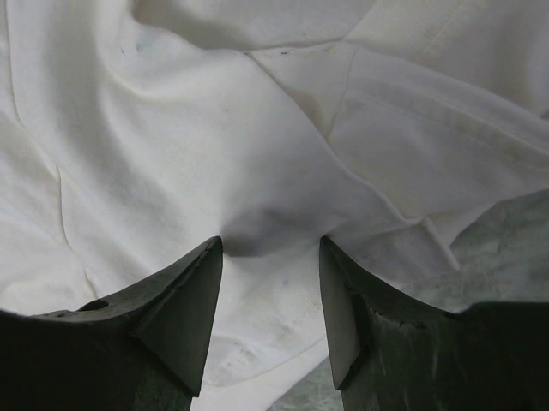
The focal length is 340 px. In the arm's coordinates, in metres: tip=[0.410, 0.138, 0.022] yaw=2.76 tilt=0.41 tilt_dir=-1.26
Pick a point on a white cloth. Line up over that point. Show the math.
White cloth: pixel (151, 143)
Where the gripper would land: (274, 235)
Offset right in the picture ≈ -0.057 m
Offset up in the picture ≈ 0.040 m
Picture right, in the arm's axes = (cos(yaw), sin(yaw)) = (cos(2.76), sin(2.76)) = (-0.928, 0.372)
Picture up, in the arm's axes = (-sin(yaw), cos(yaw)) = (-0.372, -0.928)
Move = offset right × picture right + offset up × picture up = -0.057 × (-0.928, 0.372) + 0.040 × (-0.372, -0.928) = (0.038, -0.058) m
Goal = tip + move = (0.410, 0.138) + (0.038, -0.058) = (0.448, 0.080) m
Distance to move = √(0.038² + (-0.058)²) = 0.069 m
Lined up before the move (within 0.02 m)? 0.069 ≥ 0.02, so no
